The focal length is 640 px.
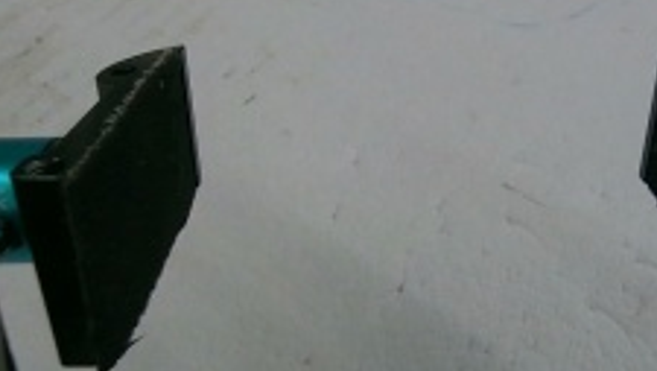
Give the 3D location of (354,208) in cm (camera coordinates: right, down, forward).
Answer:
(0.7, 0.6, 17.2)

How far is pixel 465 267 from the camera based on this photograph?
0.522 feet

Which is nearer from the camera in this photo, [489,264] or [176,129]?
[176,129]

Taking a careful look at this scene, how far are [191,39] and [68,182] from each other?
155mm

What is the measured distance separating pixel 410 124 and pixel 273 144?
0.041m

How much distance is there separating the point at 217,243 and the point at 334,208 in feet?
0.104

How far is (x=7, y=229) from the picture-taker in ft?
0.269

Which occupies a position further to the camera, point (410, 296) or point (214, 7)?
point (214, 7)

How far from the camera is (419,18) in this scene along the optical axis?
21.9cm

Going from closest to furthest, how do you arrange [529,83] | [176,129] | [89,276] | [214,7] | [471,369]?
1. [89,276]
2. [176,129]
3. [471,369]
4. [529,83]
5. [214,7]

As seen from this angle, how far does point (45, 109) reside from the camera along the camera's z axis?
20.4 centimetres

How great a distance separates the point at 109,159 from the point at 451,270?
0.098 meters

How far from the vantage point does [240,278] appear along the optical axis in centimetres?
16.2

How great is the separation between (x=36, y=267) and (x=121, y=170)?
0.052 ft

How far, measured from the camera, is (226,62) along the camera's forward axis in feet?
0.696

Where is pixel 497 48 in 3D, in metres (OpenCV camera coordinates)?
(0.057, -0.046, 0.207)

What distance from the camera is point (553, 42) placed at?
0.678ft

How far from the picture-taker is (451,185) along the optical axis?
17.5 cm

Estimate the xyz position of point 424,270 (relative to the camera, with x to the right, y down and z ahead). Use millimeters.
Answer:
(24, 21, 159)

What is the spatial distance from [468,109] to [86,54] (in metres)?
0.131

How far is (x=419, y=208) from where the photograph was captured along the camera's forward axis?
171mm

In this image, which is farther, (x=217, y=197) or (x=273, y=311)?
(x=217, y=197)

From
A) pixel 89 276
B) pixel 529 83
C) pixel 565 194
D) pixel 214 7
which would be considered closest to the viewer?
pixel 89 276
